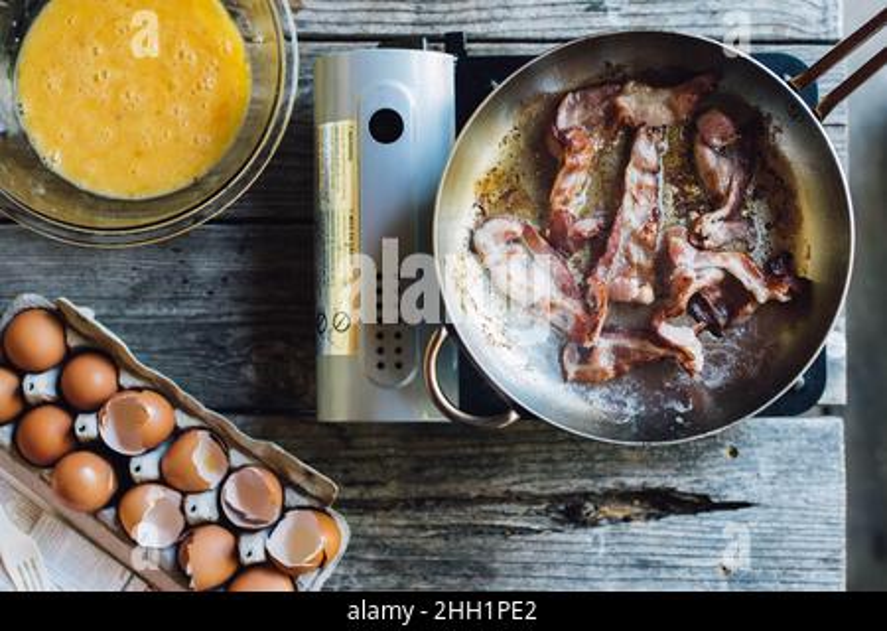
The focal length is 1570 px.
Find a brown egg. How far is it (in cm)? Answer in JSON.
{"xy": [136, 420], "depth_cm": 109.9}
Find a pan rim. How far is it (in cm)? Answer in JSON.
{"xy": [807, 121], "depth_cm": 108.5}
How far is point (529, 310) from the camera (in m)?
1.125
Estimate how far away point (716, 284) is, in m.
1.113
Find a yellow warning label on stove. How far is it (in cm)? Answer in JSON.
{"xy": [338, 239], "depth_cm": 111.1}
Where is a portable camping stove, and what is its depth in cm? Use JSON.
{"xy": [395, 200], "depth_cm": 110.2}
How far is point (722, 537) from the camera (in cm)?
115.9
